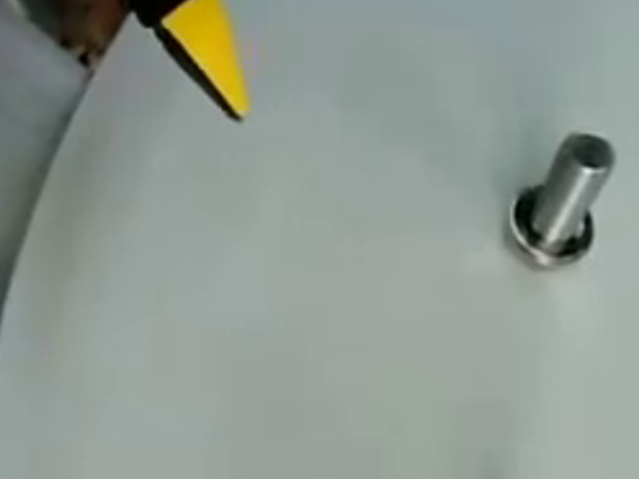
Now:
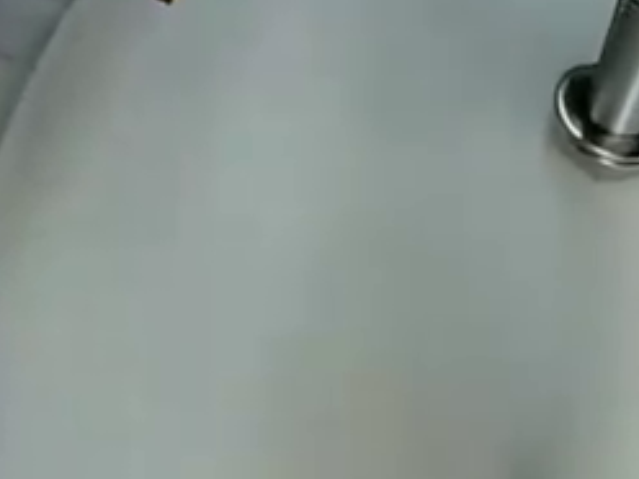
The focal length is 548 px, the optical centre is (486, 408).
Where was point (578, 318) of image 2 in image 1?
[524, 375]
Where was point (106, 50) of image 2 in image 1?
[128, 136]
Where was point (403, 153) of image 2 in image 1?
[393, 253]
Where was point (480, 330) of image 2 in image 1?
[455, 386]
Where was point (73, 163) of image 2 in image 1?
[107, 238]
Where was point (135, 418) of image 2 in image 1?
[184, 455]
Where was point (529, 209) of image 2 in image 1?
[487, 297]
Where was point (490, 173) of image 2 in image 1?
[458, 270]
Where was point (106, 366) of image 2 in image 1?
[155, 414]
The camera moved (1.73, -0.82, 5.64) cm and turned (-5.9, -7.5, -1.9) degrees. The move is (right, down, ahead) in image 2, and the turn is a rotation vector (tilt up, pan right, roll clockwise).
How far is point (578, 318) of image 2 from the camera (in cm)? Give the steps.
Same point in image 1: (524, 375)
Lens distortion: small
Without the rotation = (524, 375) rotated by (5.9, 7.5, 1.9) degrees = (600, 319)
Shift in x = 600 - 578 = 22 px
Pixels from centre = 600 - 486 = 114 px
Depth = (focal length * move right - pixels from centre * move ahead) / shift = (548 * 1.73 - 114 * 5.64) / 22 = (948.04 - 642.96) / 22 = 305.08 / 22 = 13.9 cm
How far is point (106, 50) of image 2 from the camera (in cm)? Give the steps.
Same point in image 1: (128, 136)
Lens distortion: too large to triangulate
Depth by eye ≈ 15.3 cm
